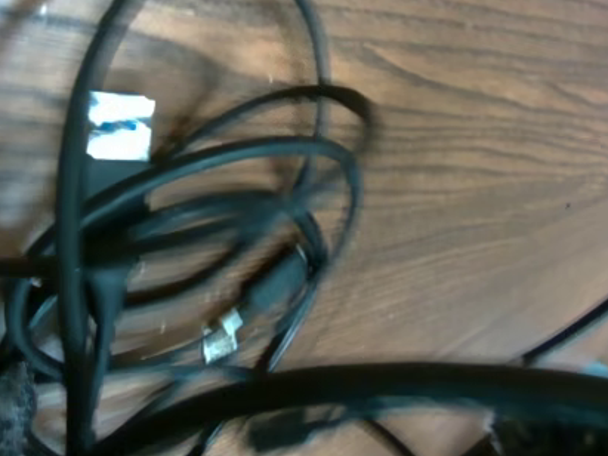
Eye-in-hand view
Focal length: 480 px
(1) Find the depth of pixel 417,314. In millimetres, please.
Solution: Roughly 253 mm from the viewpoint.
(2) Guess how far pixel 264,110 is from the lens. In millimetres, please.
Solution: Estimated at 124 mm.
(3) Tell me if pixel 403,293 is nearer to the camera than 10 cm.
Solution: no
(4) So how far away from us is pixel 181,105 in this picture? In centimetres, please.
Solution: Roughly 10.7 cm.
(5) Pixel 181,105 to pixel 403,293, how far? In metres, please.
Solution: Looks like 0.156 m.
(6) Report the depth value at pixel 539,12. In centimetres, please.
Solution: 19.1 cm from the camera.
